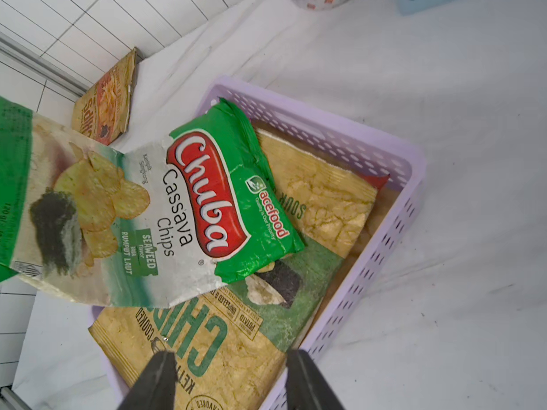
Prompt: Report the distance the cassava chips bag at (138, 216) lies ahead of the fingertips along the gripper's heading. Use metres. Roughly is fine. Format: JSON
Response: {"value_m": 0.18}

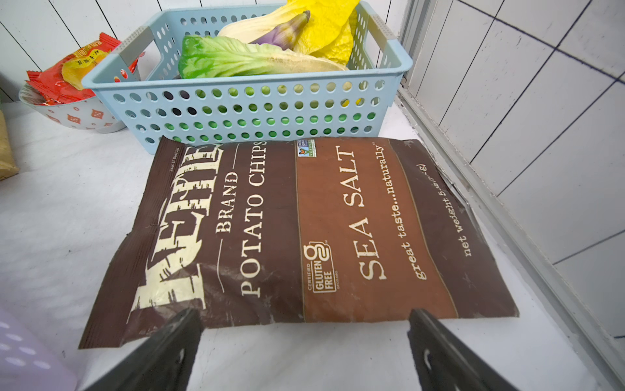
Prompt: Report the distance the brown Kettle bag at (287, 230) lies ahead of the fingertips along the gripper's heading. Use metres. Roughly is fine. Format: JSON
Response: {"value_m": 0.07}

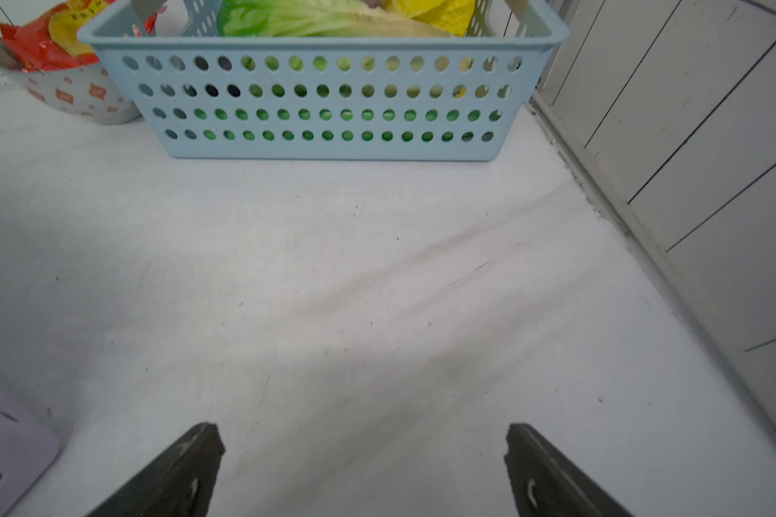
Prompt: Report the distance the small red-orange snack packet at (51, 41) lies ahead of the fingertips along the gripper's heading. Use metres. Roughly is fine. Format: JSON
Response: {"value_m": 0.22}

